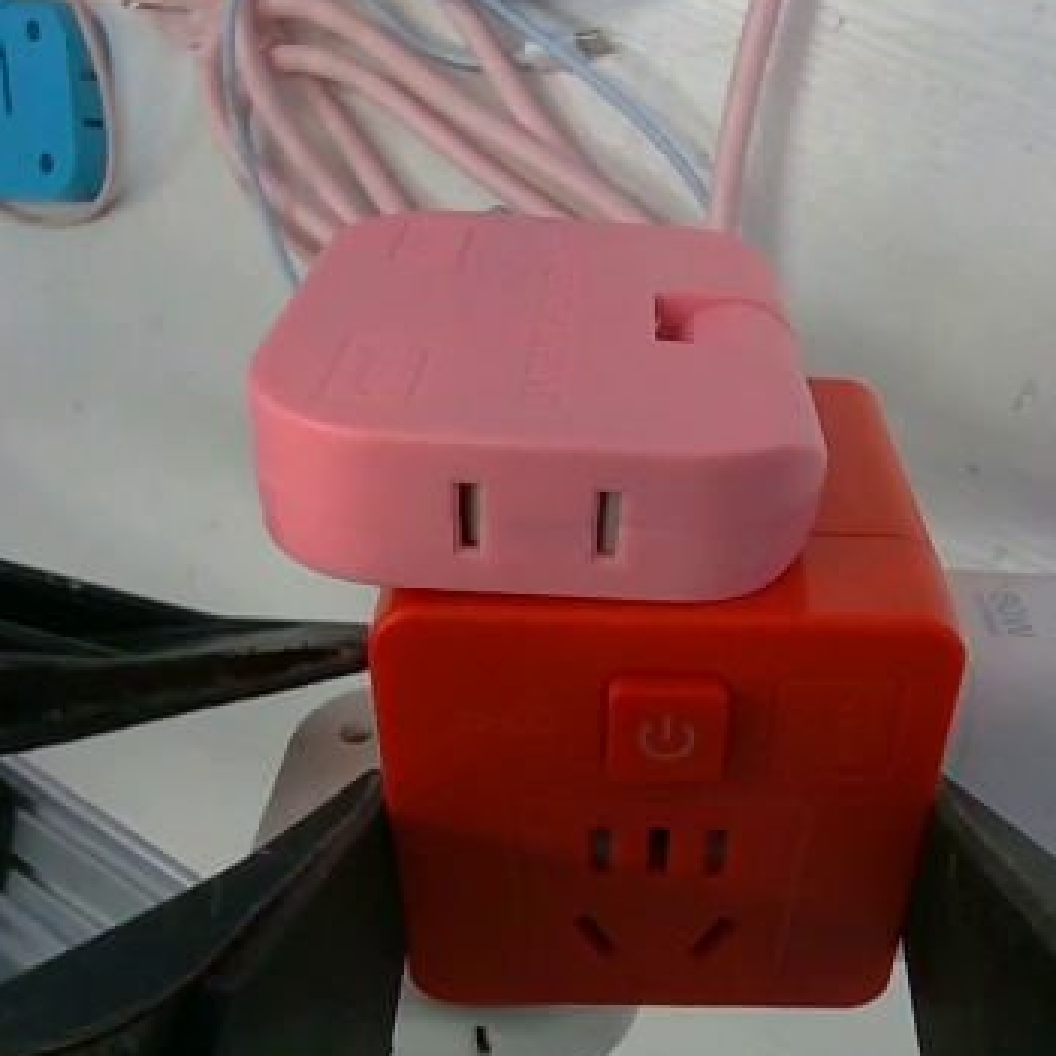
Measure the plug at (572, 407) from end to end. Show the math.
True size ≈ 5.1 cm
Endpoints: (250, 392), (814, 419)
Size in the image = √((814 - 250)² + (419 - 392)²) = 565 px
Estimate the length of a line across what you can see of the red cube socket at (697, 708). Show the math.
True size ≈ 5.8 cm
Endpoints: (384, 746), (959, 677)
Size in the image = √((959 - 384)² + (746 - 677)²) = 579 px
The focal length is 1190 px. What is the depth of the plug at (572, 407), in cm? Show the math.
Depth = focal length × true size / size in the image = 1190 × 5.1 / 565 = 10.7 cm
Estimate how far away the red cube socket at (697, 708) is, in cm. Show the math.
Depth = focal length × true size / size in the image = 1190 × 5.8 / 579 = 11.9 cm
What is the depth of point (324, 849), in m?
0.114
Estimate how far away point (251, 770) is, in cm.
40.5
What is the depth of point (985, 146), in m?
0.261
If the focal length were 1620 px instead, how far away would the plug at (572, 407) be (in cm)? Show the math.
Depth = focal length × true size / size in the image = 1620 × 5.1 / 565 = 14.6 cm
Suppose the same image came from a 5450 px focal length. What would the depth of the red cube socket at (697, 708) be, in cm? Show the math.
Depth = focal length × true size / size in the image = 5450 × 5.8 / 579 = 54.6 cm
